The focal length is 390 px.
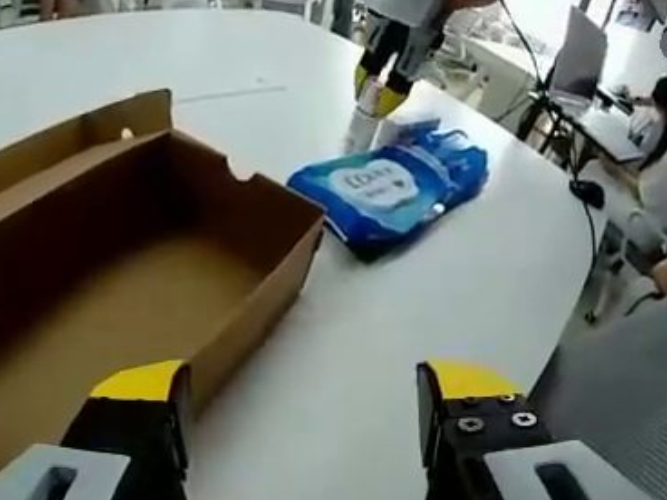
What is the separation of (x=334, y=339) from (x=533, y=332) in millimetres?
219

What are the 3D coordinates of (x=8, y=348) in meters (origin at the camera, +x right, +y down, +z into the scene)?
(-0.229, 0.082, 0.194)

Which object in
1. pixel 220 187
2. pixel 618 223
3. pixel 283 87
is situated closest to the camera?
pixel 220 187

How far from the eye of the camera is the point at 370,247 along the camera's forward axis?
384mm

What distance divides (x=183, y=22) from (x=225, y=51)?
25.8 centimetres

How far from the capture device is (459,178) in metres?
0.471

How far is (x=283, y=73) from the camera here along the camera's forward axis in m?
0.673

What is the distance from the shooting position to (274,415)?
24.2 cm

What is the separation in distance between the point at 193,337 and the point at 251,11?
112.8 centimetres

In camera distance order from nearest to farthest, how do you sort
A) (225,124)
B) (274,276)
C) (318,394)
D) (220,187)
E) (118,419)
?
(118,419) < (274,276) < (318,394) < (220,187) < (225,124)

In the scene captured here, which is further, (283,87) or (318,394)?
(283,87)

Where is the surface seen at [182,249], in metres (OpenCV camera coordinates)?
(-0.131, 0.001, 0.314)

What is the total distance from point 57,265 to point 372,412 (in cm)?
25.9

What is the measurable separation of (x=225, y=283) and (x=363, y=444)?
0.543 feet

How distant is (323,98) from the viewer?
0.628m

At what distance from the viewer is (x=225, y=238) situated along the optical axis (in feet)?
1.051

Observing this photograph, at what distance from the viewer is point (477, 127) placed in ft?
2.430

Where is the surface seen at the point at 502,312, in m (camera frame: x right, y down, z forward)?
(0.176, 0.069, 0.369)

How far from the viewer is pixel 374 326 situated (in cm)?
31.8

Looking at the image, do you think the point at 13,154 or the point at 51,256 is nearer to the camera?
the point at 51,256

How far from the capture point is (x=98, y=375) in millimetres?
215

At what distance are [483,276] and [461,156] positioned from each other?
0.172 metres

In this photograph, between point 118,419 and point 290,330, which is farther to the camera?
point 290,330
